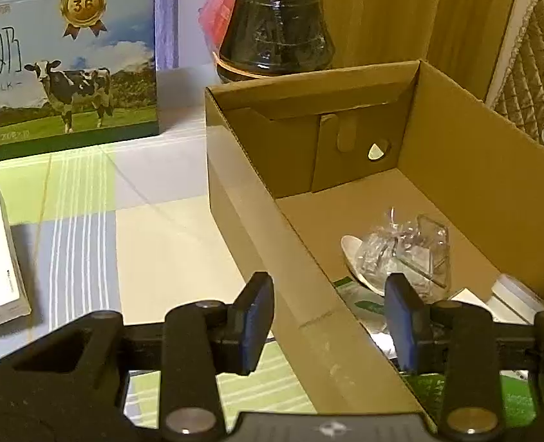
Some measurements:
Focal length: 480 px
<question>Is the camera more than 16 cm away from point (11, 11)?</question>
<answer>Yep.</answer>
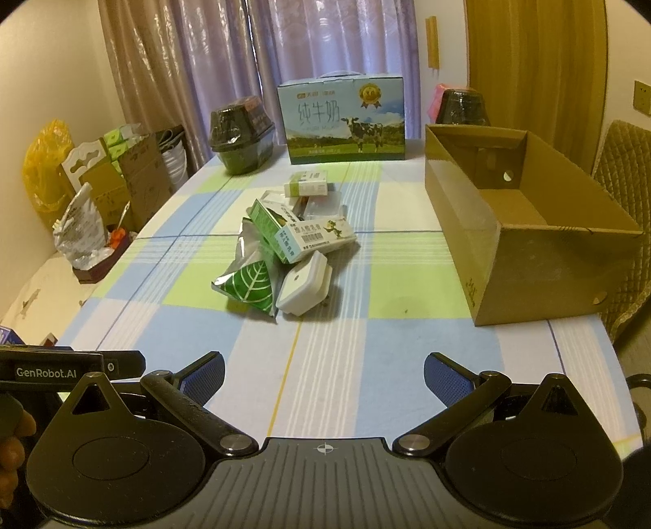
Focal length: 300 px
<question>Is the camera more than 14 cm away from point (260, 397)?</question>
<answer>Yep.</answer>
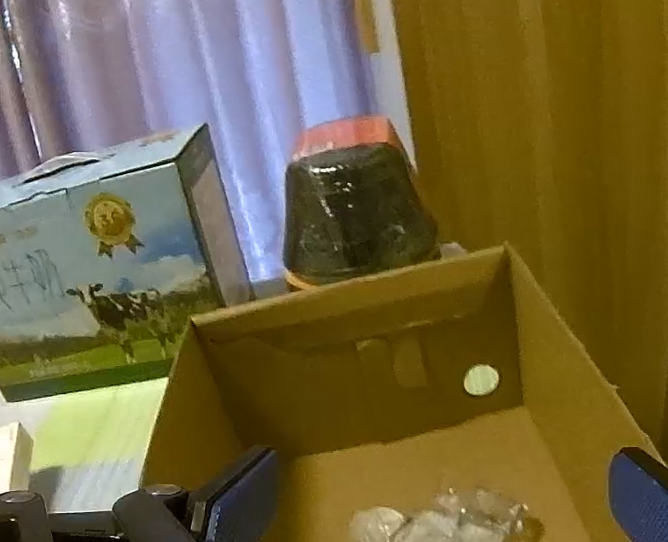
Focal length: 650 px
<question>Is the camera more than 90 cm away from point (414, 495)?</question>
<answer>Nope.</answer>
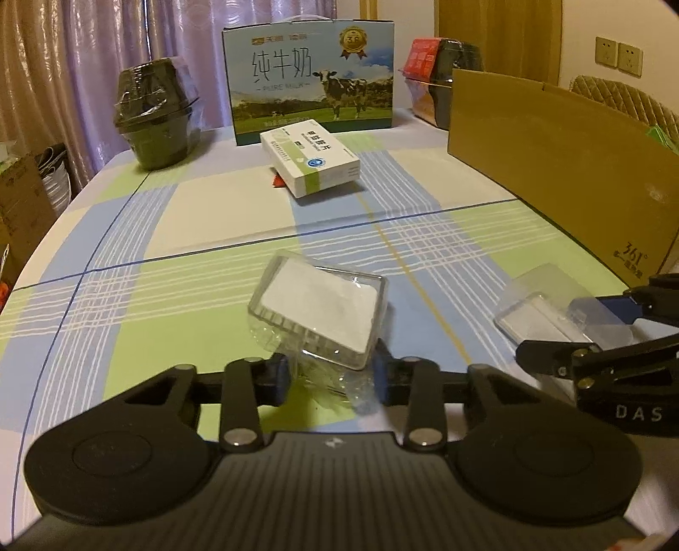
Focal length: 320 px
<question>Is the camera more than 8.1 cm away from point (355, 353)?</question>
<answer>Yep.</answer>
